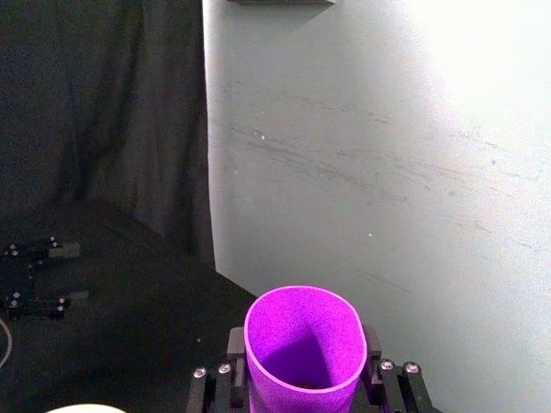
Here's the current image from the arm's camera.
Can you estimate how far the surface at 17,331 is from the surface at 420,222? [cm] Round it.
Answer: 68
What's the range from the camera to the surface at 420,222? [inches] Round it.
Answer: 27
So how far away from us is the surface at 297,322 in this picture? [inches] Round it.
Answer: 6
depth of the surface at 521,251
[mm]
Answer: 600
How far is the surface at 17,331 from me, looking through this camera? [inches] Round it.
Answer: 19
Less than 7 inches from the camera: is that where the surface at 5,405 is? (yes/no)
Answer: no
